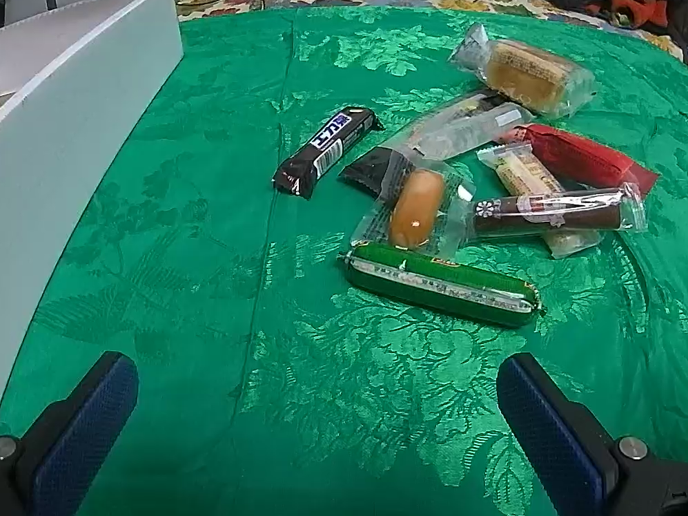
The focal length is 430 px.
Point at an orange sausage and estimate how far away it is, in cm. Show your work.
Location: (417, 206)
Endpoints: (395, 202), (436, 216)
Size in pixels = sqrt((436 - 395)^2 + (216 - 202)^2) = 43 px
Actual size ≈ 2.5 cm
Depth = focal length * actual size / size in pixels = 430 * 2.5 / 43 = 25.0 cm
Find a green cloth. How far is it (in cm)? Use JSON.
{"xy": [206, 242], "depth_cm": 24.7}
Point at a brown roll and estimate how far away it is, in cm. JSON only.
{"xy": [550, 211], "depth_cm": 21.2}
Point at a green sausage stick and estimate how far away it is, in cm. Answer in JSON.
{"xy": [439, 282], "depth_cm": 19.3}
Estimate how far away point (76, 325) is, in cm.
20.6
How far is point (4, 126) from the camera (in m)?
0.18
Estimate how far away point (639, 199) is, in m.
0.20
